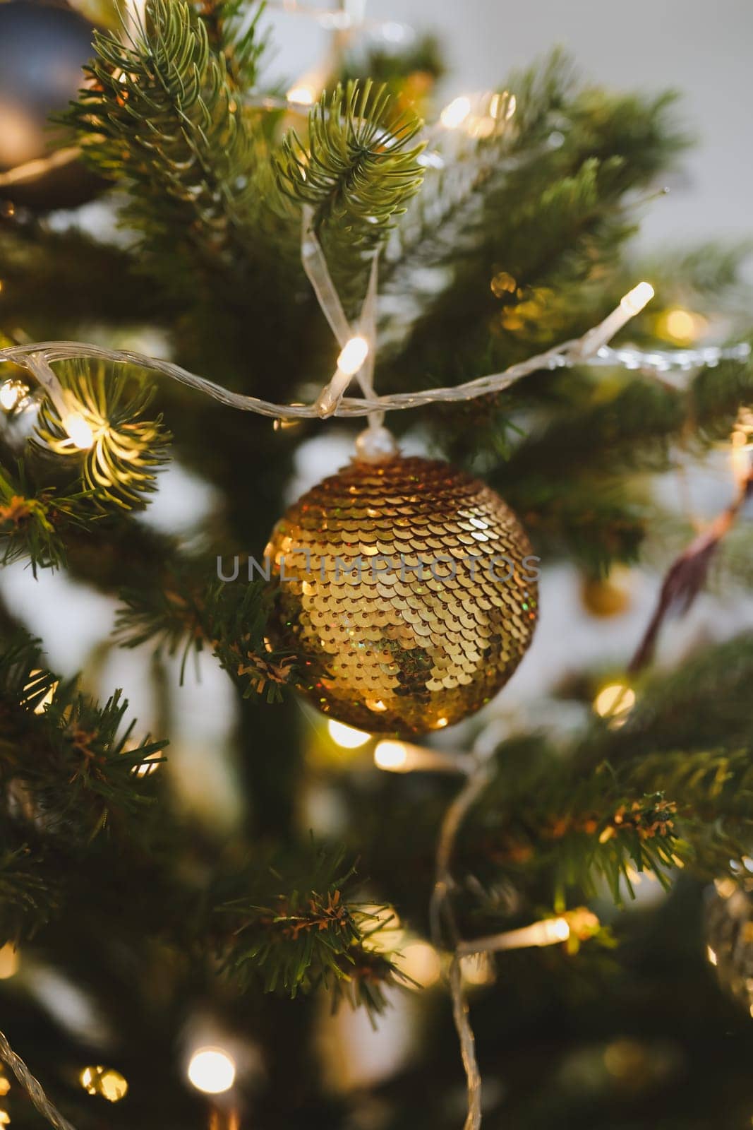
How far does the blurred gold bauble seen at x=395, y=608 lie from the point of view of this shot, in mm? 241 mm
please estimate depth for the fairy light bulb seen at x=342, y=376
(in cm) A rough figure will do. 23 cm
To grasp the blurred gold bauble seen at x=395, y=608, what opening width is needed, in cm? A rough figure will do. 6 cm
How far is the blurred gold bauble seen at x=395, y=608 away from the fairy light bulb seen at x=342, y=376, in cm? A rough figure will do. 5 cm
